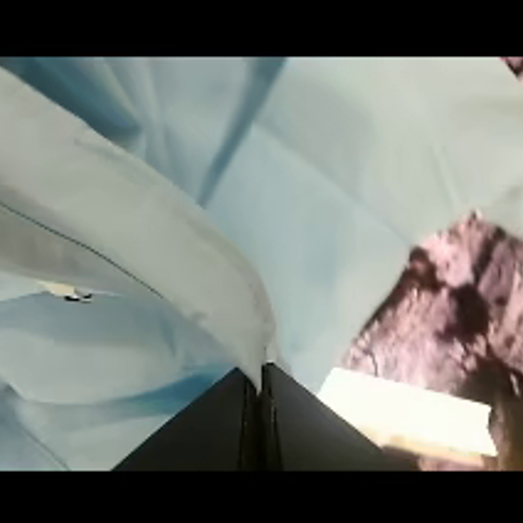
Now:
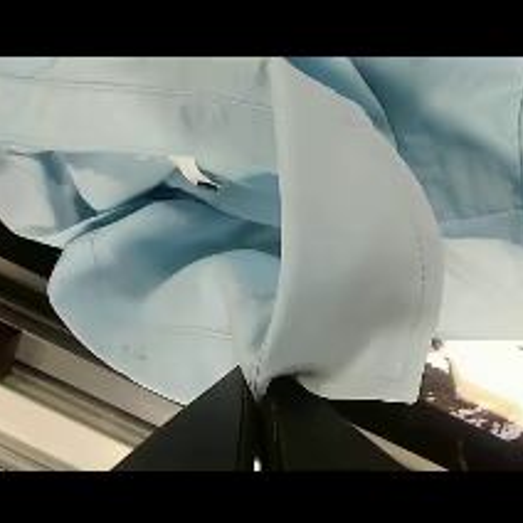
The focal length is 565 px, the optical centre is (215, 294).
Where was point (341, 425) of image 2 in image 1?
on the gripper
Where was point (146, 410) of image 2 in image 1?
out of view
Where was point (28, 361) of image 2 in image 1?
out of view
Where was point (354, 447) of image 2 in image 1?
on the gripper
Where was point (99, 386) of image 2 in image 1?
out of view
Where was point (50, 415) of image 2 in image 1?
out of view
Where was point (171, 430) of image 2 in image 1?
on the gripper
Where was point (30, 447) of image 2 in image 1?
out of view
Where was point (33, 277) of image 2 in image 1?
out of view
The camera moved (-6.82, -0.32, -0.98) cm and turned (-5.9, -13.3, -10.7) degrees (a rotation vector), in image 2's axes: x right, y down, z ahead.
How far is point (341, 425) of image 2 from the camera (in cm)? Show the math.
In image 1: it moves with the camera, so can't triangulate
Estimated depth ≈ 11.9 cm
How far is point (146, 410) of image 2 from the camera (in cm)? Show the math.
In image 1: out of view, so can't triangulate
Estimated depth ≈ 39.9 cm
